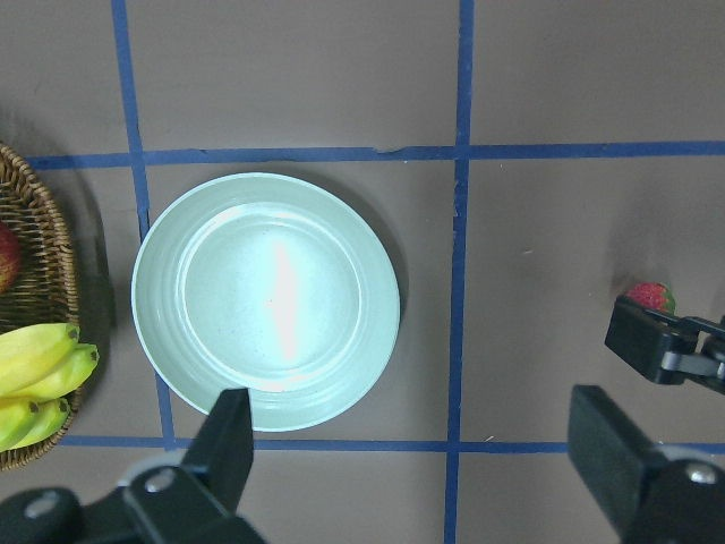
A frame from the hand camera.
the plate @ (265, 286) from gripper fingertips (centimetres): 26.6
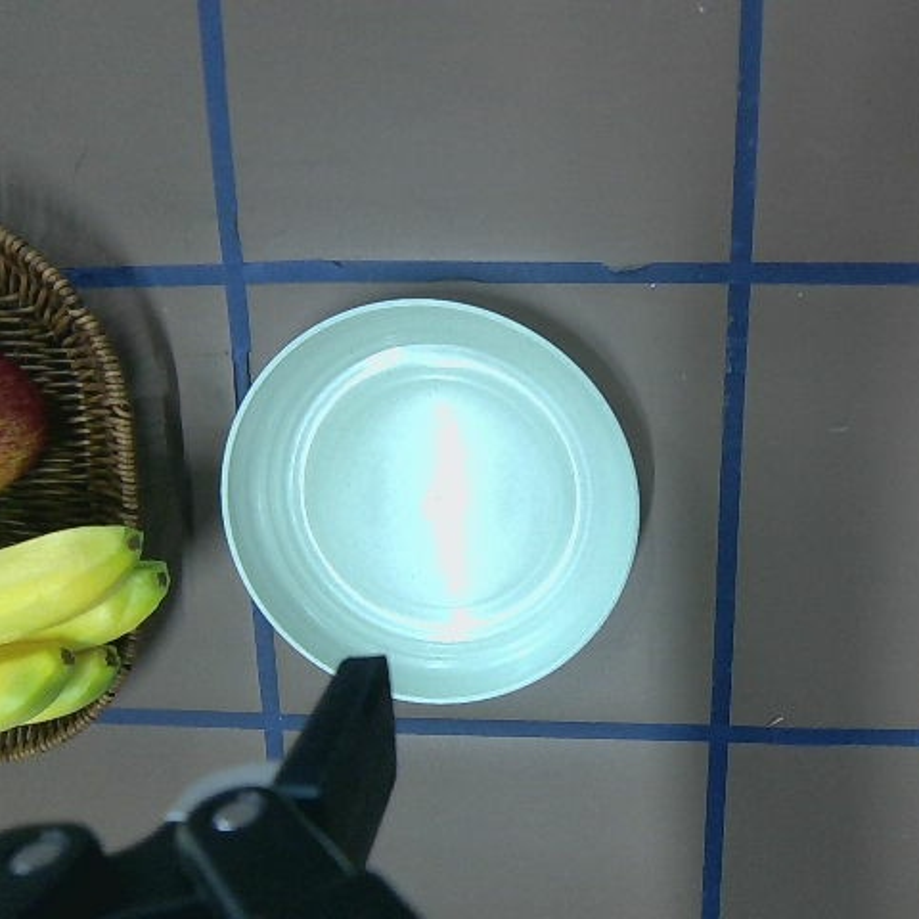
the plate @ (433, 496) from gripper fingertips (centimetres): 29.9
